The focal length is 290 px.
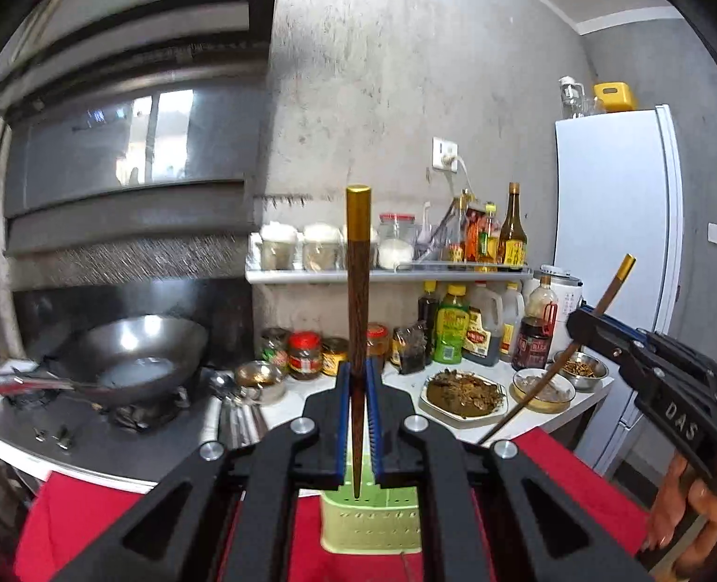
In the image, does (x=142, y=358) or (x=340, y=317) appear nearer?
(x=142, y=358)

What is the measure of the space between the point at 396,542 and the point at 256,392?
437 millimetres

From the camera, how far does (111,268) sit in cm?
55.9

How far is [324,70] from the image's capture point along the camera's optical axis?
1.990 ft

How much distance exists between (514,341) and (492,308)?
136mm

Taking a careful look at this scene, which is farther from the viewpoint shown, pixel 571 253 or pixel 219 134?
pixel 571 253

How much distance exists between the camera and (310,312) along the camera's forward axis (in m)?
0.76

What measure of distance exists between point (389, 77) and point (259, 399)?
913 mm

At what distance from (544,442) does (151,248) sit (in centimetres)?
101.3

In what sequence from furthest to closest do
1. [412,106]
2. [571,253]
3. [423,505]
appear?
[571,253] → [412,106] → [423,505]

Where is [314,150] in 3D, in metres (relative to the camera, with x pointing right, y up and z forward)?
(-0.109, 0.353, 0.660)

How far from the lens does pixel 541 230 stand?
0.94m

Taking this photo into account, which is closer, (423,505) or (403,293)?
(423,505)

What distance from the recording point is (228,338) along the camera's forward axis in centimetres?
69.7

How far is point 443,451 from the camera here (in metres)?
0.07

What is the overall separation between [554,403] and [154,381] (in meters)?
0.83

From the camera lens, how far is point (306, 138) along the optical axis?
25.47 inches

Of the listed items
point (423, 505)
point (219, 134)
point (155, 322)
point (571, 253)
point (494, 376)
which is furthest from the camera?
point (571, 253)

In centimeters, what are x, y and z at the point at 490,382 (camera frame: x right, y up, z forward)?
(34.2, -23.5, 66.7)

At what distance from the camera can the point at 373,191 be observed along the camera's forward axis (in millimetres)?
729

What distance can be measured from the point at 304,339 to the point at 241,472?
0.66 meters

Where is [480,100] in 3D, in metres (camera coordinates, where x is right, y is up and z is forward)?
(0.409, 0.640, 0.748)

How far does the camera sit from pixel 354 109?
65.9cm
